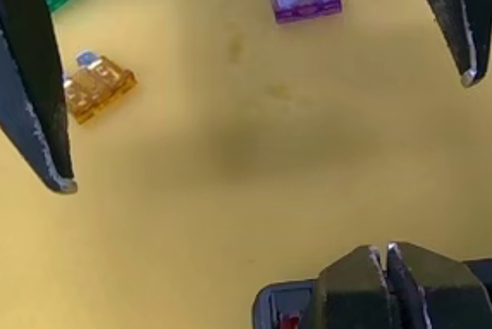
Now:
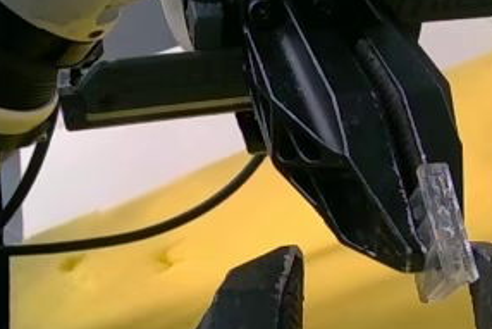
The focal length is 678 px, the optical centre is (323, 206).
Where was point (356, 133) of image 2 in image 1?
moved
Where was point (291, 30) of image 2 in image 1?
moved
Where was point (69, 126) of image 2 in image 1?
out of view
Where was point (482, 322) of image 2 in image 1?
on the gripper
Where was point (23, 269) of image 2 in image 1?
out of view
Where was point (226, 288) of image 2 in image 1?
on the gripper
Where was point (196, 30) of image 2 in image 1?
moved
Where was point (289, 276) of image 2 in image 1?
on the gripper
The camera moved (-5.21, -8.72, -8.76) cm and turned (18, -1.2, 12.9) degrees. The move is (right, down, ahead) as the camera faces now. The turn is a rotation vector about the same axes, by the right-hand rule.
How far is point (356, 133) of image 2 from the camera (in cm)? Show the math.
In image 1: it moved, so can't triangulate
Depth ≈ 10.8 cm
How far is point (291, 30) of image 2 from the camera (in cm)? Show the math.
In image 1: it moved, so can't triangulate
Depth ≈ 13.1 cm
